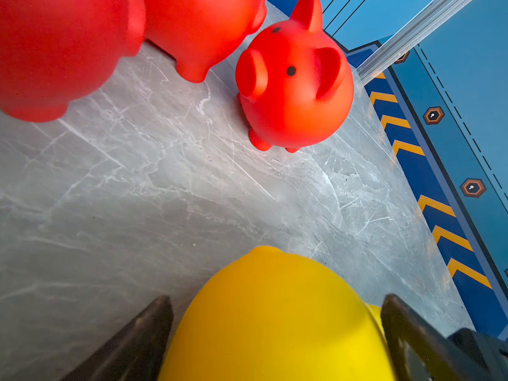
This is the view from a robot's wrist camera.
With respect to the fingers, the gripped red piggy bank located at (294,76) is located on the right.
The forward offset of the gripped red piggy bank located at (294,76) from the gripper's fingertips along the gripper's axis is 12 centimetres.
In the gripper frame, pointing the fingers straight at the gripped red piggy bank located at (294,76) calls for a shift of 1 centimetre right and 8 centimetres up.
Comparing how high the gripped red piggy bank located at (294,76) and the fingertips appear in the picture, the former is higher.
